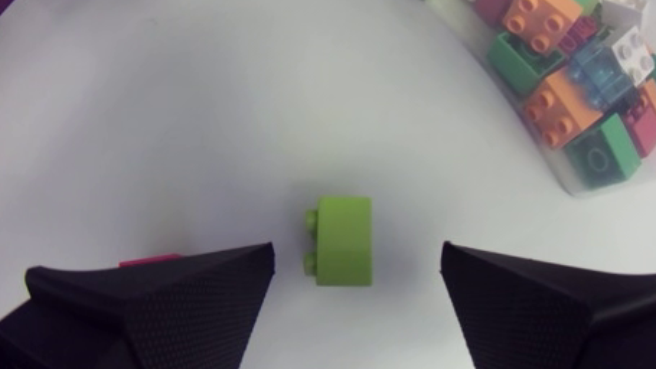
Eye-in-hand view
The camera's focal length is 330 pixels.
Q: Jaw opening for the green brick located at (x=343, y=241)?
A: 2.0 centimeters
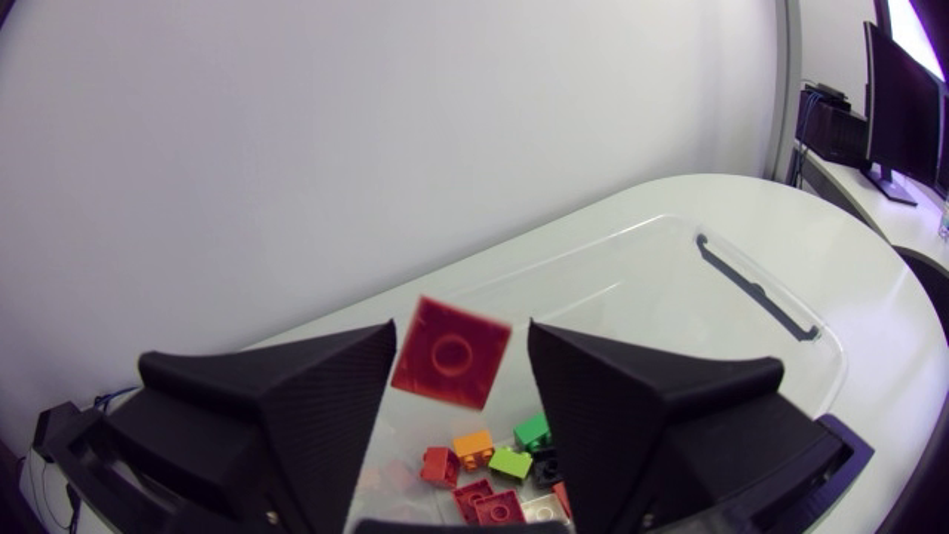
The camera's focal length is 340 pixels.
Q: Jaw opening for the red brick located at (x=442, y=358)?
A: 3.0 centimeters
